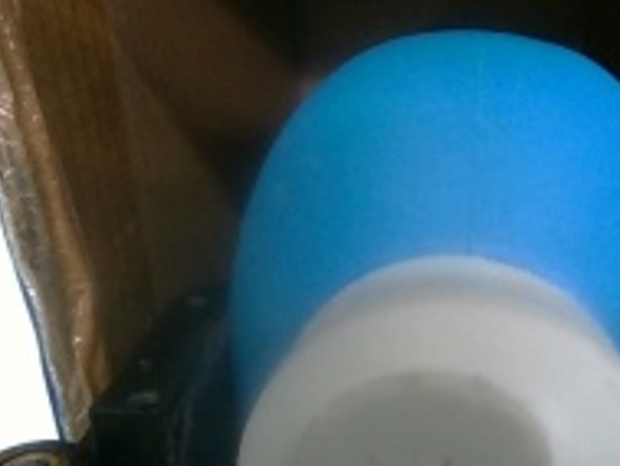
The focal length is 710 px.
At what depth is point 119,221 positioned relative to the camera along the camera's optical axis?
0.096m

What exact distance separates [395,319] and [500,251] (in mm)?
15

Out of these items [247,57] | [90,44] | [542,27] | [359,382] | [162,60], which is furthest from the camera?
[542,27]

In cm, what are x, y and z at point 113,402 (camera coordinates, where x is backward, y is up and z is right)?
(-7.0, -1.7, -1.9)

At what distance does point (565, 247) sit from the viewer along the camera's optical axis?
69 mm

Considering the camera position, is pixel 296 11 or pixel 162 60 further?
pixel 296 11

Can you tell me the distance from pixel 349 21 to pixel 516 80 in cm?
16.1

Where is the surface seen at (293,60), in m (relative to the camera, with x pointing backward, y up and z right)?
(-0.220, 0.052, -0.004)

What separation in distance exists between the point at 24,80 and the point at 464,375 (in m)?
0.055

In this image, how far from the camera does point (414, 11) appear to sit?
0.733 ft

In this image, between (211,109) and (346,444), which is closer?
(346,444)

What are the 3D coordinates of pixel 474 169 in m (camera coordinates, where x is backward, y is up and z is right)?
(-0.071, 0.006, 0.017)

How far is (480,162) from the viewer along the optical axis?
7.1 cm

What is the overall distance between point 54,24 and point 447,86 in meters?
0.045

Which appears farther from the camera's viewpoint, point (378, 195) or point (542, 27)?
point (542, 27)

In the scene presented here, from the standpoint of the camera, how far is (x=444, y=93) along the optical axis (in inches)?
2.97

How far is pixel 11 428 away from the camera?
0.956 ft

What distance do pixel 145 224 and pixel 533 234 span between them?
55 millimetres

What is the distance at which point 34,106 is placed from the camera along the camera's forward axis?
0.257ft

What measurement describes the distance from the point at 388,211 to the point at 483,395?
0.024 m

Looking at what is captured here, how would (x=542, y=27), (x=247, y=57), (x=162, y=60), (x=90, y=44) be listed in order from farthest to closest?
(x=542, y=27), (x=247, y=57), (x=162, y=60), (x=90, y=44)

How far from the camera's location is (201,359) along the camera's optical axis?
0.078m

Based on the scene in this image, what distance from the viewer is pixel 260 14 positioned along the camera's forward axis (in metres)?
0.186
